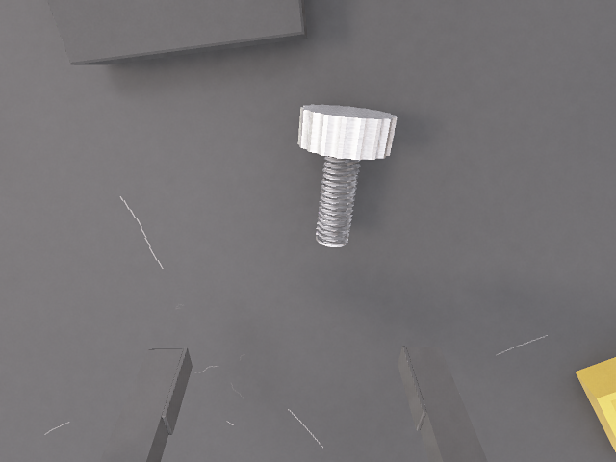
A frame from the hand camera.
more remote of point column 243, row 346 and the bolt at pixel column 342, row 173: Point column 243, row 346.
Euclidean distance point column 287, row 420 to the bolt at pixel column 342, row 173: 197 mm.
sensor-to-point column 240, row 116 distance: 158 mm.
